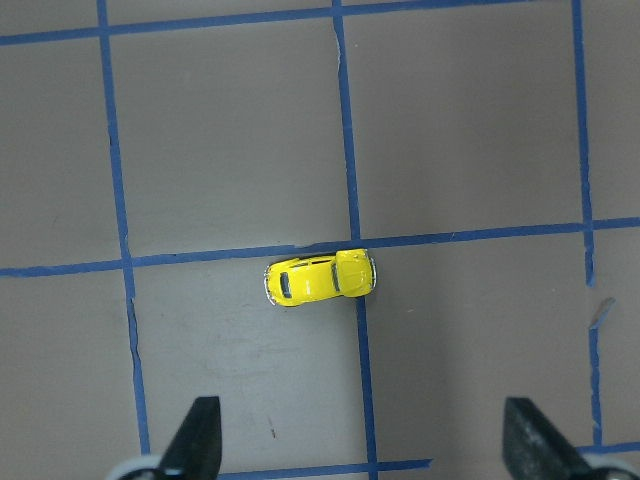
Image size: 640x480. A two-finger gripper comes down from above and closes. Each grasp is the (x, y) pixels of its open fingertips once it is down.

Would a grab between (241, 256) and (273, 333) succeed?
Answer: No

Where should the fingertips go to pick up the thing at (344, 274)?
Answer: [[316, 245], [324, 305]]

